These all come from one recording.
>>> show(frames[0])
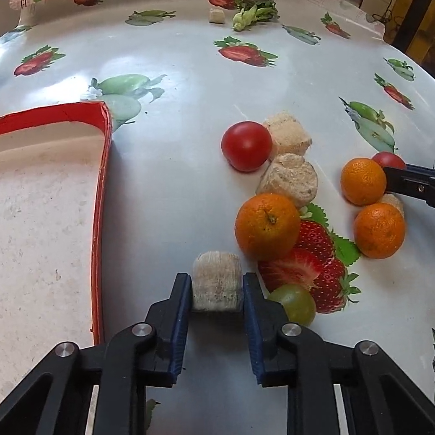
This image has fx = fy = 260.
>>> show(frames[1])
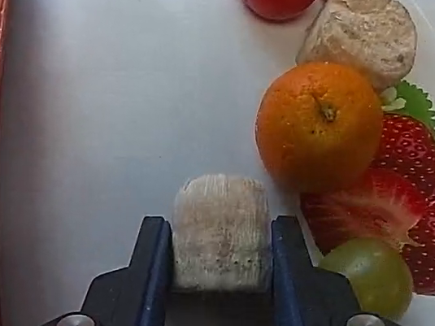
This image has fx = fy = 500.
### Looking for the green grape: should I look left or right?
right

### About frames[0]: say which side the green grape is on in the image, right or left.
right

